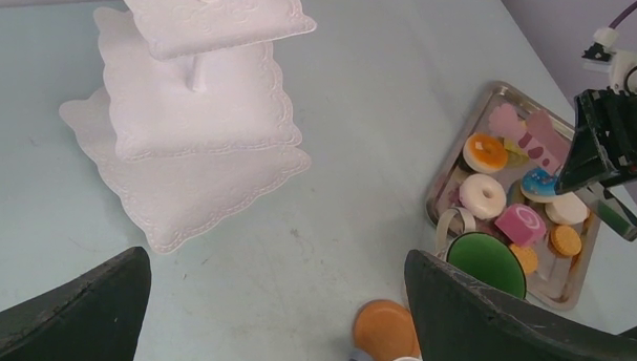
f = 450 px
Which one is deeper in the image, the spot at (475, 4) or the spot at (21, 213)?
Answer: The spot at (475, 4) is the farther one.
How much distance lies between the spot at (5, 92) and the spot at (464, 267), point to point?
Answer: Approximately 62.1 cm.
Find the distance between the spot at (393, 297) and the spot at (475, 4).
Answer: Estimated: 64.7 cm.
So how far is the spot at (21, 213) from the spot at (134, 254)?
Answer: The distance is about 46.9 cm.
Who's closer to the camera, the spot at (464, 267) or the spot at (134, 254)?
Answer: Should be the spot at (134, 254).
The spot at (5, 92) vs the spot at (561, 328): how much deeper into the scene is the first?
Answer: Close to 47.3 cm.
please estimate depth for the spot at (393, 297)
Answer: 59.2 cm from the camera.
